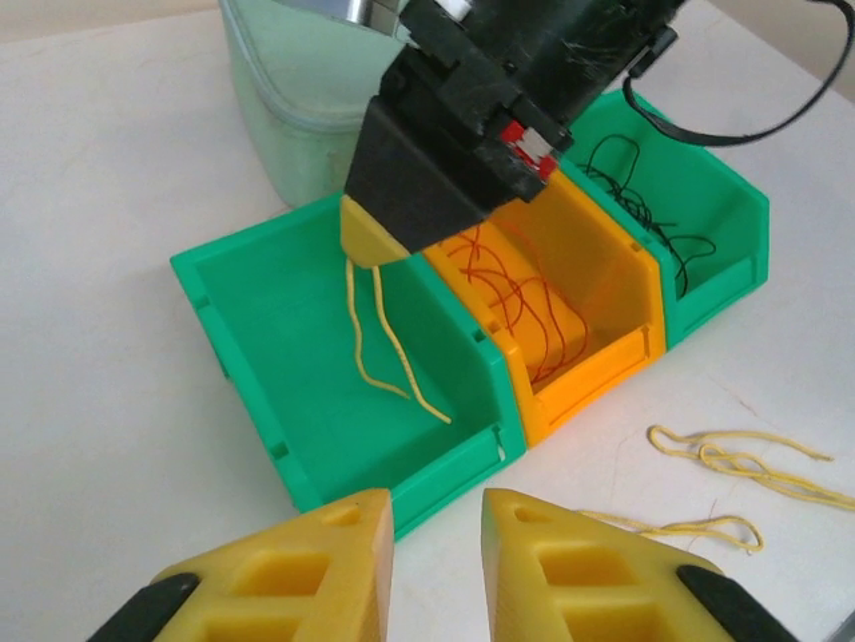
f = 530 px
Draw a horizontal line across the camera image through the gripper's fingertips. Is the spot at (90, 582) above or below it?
below

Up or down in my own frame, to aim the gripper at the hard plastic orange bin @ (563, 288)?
down

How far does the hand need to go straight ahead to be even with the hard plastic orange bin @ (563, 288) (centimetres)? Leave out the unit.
28.4

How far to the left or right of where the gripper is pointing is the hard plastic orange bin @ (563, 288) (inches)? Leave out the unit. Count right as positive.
3.7

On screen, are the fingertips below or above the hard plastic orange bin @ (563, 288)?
below

